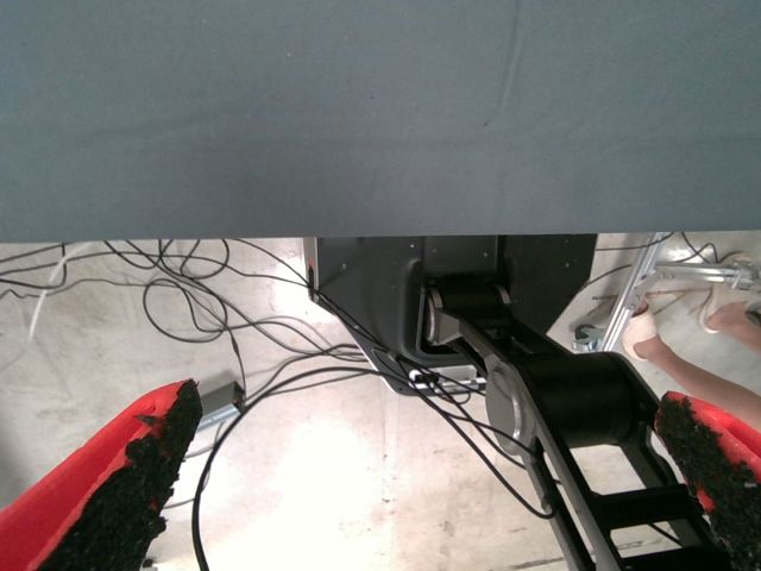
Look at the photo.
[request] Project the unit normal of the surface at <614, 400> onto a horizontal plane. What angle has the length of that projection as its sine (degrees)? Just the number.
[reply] 41
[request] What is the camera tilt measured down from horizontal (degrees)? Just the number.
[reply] 60
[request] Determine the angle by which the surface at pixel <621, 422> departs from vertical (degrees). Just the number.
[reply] 72
